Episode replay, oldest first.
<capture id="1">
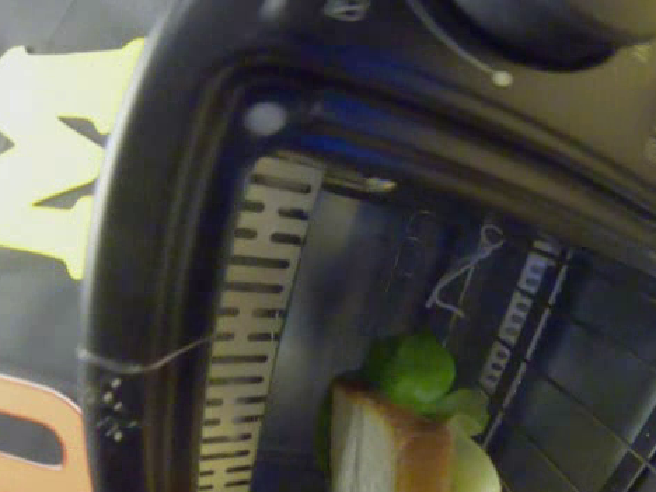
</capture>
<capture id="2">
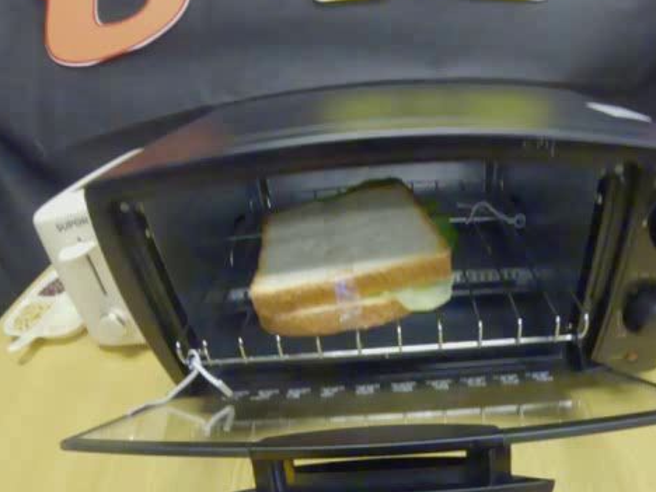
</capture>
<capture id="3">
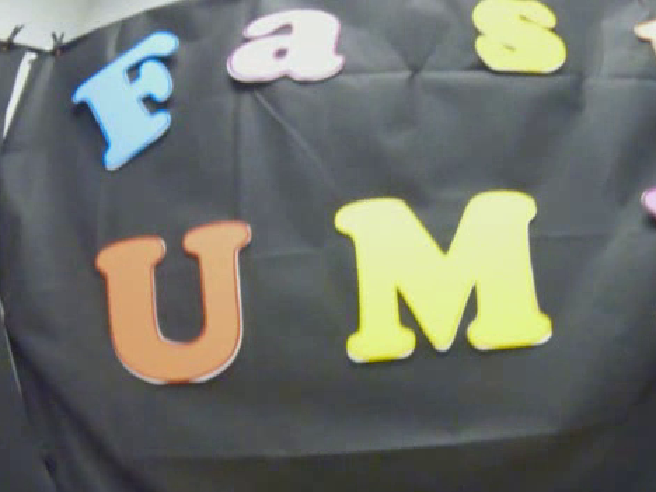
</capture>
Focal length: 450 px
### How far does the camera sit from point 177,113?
86.4 cm

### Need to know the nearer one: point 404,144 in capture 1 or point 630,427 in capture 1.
Point 404,144 in capture 1

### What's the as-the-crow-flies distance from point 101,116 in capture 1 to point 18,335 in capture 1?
35.1 cm

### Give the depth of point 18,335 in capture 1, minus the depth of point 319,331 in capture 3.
-21.2 cm

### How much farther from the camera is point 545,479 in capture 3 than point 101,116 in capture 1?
9.4 cm

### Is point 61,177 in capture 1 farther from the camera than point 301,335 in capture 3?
No

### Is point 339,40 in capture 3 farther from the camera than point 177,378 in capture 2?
Yes

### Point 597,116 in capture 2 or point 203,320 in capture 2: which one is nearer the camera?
Point 597,116 in capture 2

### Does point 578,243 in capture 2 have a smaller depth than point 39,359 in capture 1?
Yes

